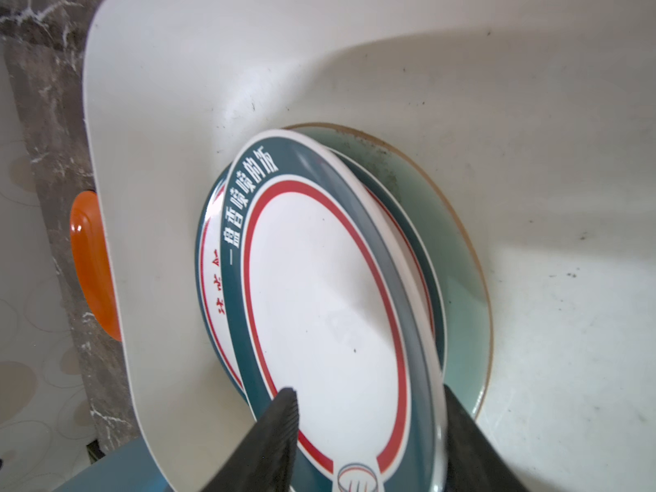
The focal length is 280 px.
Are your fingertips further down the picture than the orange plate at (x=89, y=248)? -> yes
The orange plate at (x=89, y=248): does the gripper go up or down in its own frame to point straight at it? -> down
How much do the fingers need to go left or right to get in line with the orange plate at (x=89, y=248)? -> left 31.5cm
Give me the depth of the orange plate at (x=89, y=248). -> about 31.8cm
